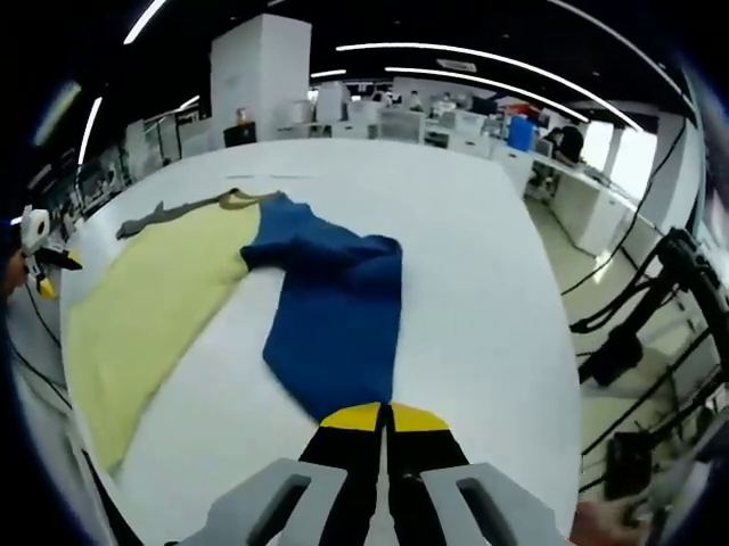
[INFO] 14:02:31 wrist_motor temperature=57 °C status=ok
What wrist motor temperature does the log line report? 57 °C
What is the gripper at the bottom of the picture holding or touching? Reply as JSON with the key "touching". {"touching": "the end of the blue fabric"}
which one is more distant the spot at pixel (257,179) or the blue sleeve at (329,307) The spot at pixel (257,179) lies farther out.
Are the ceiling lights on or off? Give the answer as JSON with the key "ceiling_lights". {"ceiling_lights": "on"}
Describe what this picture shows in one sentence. A gripper with yellow tips reaches the blue part of a yellow-green and blue garment lying on a white table in a large room with desks and strip lights.
